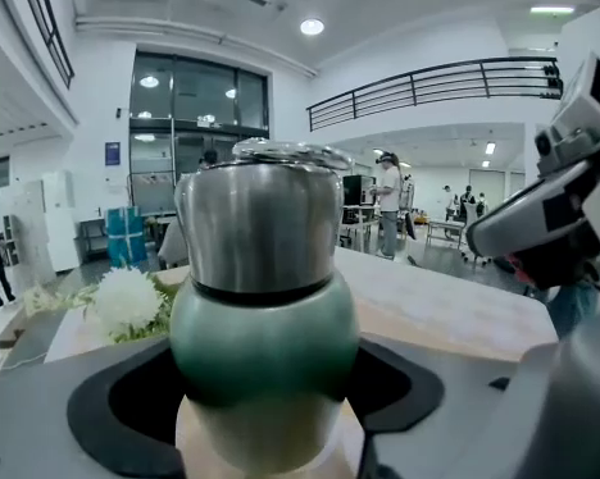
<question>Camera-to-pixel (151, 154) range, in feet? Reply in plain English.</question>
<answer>Close to 10.2 ft.</answer>
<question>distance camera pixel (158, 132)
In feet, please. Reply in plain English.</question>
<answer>Its depth is about 10.3 ft.</answer>
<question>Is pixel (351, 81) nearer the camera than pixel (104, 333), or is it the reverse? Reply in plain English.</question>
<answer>Pixel (104, 333), I think.</answer>
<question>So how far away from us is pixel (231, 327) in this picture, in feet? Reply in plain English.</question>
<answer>It's 0.2 ft away.</answer>
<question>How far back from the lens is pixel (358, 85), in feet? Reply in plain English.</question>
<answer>Depth: 13.9 ft.</answer>
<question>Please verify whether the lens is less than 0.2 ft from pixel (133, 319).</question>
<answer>no</answer>
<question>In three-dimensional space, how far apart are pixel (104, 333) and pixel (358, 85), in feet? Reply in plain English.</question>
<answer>Straight line: 19.8 ft.</answer>
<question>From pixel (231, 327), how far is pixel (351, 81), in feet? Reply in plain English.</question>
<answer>The distance is about 20.2 ft.</answer>
